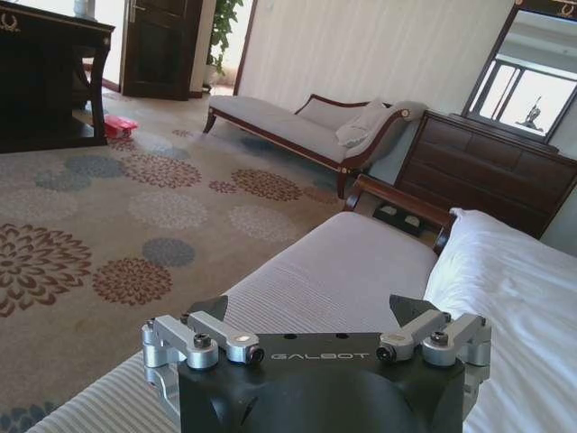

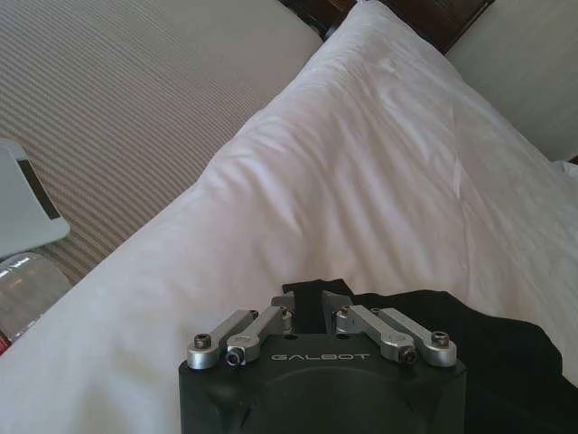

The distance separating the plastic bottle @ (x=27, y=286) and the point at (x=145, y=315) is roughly 0.15 meters.
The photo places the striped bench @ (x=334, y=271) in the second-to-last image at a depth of 1.11 meters.
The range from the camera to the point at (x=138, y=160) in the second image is 0.50 meters.
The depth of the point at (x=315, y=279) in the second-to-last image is 1.04 meters.
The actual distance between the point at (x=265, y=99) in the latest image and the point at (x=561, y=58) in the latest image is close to 3.09 meters.
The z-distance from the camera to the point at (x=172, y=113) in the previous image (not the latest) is 3.92 meters.
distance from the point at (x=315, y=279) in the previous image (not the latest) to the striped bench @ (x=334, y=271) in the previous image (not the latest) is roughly 0.09 meters
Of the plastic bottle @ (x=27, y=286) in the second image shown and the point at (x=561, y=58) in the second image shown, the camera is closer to the plastic bottle @ (x=27, y=286) in the second image shown.
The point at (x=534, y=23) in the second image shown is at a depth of 2.68 meters.
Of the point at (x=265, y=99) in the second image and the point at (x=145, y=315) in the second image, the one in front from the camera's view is the point at (x=145, y=315) in the second image.
